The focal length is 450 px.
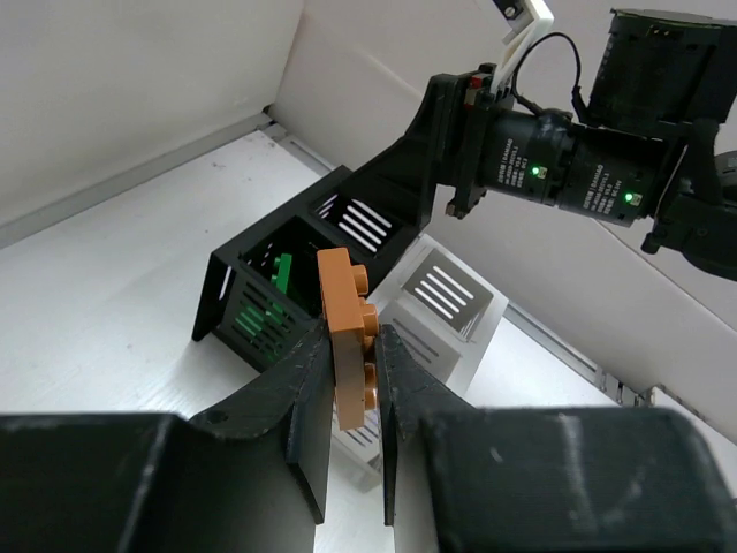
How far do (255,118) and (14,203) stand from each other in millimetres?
356

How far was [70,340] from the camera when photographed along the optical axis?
37.8cm

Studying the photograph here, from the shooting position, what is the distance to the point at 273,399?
85mm

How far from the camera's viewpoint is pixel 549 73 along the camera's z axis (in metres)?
0.528

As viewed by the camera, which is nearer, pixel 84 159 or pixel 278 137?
pixel 84 159

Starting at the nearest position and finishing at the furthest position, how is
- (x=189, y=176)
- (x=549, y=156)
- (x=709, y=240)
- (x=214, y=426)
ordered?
(x=214, y=426) < (x=709, y=240) < (x=549, y=156) < (x=189, y=176)

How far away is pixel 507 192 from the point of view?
31.1cm

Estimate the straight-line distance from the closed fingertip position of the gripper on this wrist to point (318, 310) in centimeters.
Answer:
29.4

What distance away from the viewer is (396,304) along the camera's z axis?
377 millimetres

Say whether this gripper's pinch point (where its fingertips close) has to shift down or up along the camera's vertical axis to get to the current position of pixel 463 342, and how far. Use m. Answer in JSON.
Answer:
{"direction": "down", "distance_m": 0.034}

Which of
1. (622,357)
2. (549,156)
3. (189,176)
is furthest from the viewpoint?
(622,357)

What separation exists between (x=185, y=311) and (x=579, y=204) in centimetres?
35.7

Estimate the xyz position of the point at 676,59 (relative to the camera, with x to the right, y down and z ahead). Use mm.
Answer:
(155, -114, 227)

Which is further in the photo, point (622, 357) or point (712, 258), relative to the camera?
point (622, 357)

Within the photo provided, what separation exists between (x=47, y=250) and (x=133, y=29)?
220 millimetres

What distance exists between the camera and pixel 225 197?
0.547m

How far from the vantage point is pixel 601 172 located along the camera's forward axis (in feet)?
0.889

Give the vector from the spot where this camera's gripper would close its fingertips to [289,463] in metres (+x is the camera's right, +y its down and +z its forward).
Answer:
(-0.006, 0.010, -0.083)

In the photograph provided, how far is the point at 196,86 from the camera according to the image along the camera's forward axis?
0.542 metres

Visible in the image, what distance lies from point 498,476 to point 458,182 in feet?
0.969

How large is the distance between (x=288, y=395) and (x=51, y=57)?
0.427m

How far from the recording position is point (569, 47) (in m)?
0.506

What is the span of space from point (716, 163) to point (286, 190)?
46.5cm

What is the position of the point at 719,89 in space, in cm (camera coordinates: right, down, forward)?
(17.8, -9.9, 22.9)

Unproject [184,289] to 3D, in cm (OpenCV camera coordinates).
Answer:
(-18.8, 0.7, 45.1)

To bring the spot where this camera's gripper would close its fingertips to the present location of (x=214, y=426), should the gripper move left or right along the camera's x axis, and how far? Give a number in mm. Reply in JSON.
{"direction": "left", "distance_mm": 18}

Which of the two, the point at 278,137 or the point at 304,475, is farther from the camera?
the point at 278,137
